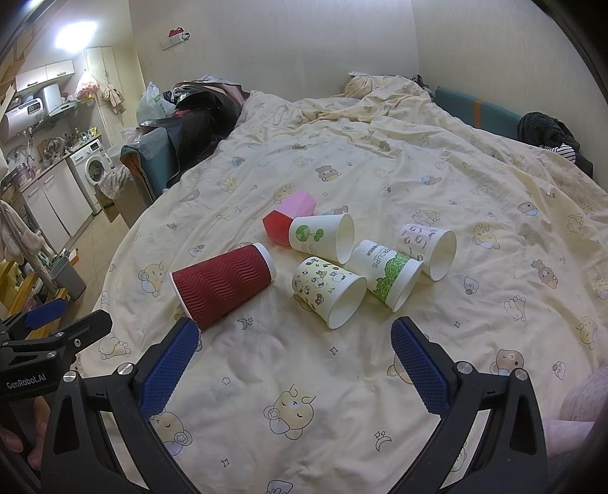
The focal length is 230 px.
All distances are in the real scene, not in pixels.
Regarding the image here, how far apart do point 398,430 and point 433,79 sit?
1794 millimetres

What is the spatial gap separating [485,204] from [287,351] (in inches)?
19.04

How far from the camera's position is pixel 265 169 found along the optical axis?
23.00 inches

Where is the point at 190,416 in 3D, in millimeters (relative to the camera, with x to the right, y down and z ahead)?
(-110, 173, 184)

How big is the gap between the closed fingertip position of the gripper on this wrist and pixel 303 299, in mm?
151

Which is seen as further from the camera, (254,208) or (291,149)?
(291,149)

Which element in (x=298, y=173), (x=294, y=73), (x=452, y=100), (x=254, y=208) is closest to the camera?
(x=254, y=208)

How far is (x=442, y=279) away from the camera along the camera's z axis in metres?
0.279

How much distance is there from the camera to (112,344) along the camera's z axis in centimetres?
24.1

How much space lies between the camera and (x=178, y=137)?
0.631 meters

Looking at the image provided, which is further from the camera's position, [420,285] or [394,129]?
[394,129]

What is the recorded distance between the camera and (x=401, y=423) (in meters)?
0.162

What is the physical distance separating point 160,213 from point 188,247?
0.129 metres

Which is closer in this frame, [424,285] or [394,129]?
[424,285]

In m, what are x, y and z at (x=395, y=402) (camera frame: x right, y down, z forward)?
(0.100, 0.149, 0.182)

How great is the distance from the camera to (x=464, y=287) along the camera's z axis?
26.3cm

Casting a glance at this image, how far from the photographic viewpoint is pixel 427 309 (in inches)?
10.13

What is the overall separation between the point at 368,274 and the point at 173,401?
267 millimetres

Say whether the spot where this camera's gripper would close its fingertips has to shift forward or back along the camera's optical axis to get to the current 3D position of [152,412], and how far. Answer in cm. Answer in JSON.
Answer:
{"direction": "back", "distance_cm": 7.2}

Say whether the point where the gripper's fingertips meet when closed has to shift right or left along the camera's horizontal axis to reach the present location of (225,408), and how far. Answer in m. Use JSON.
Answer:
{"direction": "left", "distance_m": 0.073}

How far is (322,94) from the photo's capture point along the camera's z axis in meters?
1.317

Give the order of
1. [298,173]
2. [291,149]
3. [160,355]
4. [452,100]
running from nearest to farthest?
[160,355] < [298,173] < [291,149] < [452,100]

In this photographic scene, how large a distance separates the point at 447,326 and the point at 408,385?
0.302 ft

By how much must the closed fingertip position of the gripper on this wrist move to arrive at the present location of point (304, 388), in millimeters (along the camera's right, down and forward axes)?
(9, 99, 77)

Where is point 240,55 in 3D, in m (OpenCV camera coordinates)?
(-0.362, -1.319, 1.120)

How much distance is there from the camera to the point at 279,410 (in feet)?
0.635

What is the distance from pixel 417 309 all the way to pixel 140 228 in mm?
503
